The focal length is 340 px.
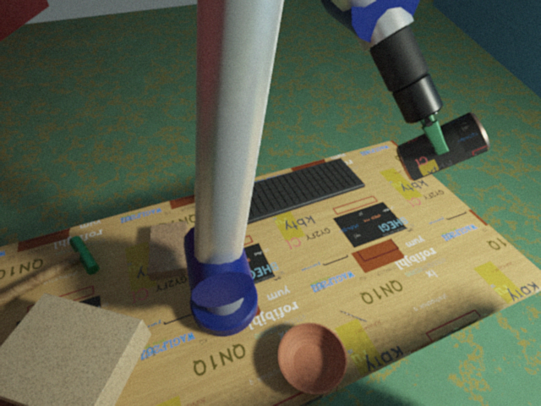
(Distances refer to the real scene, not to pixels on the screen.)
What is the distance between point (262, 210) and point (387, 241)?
1.040 ft

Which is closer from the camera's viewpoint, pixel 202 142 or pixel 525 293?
pixel 202 142

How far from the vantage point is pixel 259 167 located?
2.104 meters

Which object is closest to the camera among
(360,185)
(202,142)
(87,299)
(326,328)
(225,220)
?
(202,142)

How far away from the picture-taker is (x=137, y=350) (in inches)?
24.09

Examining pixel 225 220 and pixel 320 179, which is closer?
pixel 225 220

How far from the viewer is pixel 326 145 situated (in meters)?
2.266

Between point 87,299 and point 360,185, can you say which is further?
point 360,185

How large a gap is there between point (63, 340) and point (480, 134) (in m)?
0.750

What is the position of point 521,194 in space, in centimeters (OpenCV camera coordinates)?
(145.3, -4.6, 194.3)

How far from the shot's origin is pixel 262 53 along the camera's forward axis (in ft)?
1.042

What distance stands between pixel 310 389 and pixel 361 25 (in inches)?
22.65

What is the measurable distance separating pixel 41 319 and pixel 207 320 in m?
0.296

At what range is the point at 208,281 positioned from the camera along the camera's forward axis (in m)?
0.519

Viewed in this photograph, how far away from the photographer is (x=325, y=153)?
220.8cm

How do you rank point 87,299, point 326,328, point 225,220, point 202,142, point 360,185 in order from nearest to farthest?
point 202,142 < point 225,220 < point 326,328 < point 87,299 < point 360,185

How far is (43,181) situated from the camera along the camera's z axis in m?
2.010

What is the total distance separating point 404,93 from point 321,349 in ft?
1.542

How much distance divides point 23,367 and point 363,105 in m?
2.589

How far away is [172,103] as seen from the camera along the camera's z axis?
2645mm

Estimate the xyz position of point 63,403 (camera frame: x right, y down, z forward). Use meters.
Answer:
(-0.317, 0.306, 0.515)

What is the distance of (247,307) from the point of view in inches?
25.89

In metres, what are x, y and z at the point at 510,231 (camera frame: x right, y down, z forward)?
(1.250, 0.148, 1.754)
